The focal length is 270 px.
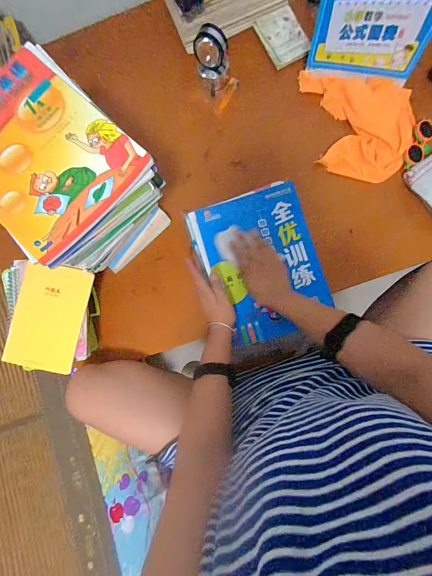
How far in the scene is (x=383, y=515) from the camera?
0.173 m

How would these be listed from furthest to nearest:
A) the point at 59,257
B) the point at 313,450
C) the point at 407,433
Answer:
1. the point at 59,257
2. the point at 313,450
3. the point at 407,433

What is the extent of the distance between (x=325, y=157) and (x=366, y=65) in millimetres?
187

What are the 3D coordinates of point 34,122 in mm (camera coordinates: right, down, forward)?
(-265, -240, 414)

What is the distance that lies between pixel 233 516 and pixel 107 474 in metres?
0.759

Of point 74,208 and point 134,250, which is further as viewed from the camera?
point 134,250

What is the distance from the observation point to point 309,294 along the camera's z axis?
51.9 cm

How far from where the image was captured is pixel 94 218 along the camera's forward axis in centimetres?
38.6

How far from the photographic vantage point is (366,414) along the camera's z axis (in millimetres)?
248

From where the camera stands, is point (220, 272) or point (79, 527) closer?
point (220, 272)

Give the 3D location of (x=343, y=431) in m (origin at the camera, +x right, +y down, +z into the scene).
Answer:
(0.118, 0.133, 0.244)

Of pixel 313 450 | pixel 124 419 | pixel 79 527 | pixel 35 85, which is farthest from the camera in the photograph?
pixel 79 527

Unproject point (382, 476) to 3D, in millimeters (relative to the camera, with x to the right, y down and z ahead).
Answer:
(122, 139, 192)

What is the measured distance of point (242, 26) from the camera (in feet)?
2.064

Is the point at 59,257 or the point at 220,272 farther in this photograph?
the point at 220,272

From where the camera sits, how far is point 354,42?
1.755ft

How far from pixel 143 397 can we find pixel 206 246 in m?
0.342

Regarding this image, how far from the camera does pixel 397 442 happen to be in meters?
0.208

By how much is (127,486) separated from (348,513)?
829 millimetres

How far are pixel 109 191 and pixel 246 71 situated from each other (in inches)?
19.03

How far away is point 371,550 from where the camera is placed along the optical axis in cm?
16.3

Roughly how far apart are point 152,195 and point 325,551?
0.442 meters

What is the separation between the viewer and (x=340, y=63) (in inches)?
23.24
